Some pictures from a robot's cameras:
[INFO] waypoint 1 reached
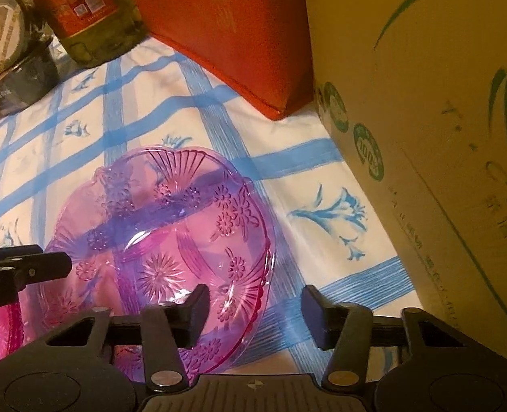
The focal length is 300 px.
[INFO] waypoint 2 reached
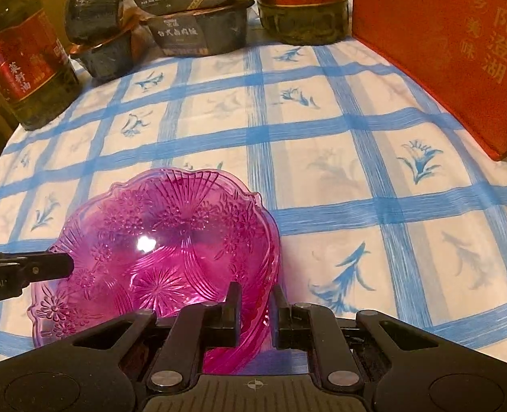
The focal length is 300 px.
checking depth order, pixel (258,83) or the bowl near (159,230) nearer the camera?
The bowl near (159,230), it seems.
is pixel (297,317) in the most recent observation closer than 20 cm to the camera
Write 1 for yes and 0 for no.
1
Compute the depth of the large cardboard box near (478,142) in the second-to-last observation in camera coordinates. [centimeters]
It's about 8.1 cm away.
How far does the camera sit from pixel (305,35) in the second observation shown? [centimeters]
43.7 cm or so.
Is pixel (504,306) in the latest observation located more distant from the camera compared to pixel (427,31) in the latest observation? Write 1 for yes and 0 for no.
0
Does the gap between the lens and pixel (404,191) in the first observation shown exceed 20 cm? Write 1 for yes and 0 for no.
0
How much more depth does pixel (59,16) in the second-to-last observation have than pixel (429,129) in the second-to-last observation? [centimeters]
By about 22.0 cm.
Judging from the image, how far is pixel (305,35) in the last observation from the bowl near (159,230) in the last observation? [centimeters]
Roughly 39.3 cm in a straight line.
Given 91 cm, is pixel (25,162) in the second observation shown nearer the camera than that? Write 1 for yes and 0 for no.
1
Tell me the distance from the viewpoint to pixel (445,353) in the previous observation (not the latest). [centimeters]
Roughly 5.7 cm.
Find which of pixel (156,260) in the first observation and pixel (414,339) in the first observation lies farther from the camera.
Pixel (156,260) in the first observation lies farther out.
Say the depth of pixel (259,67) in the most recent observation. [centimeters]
41.8 cm, roughly.
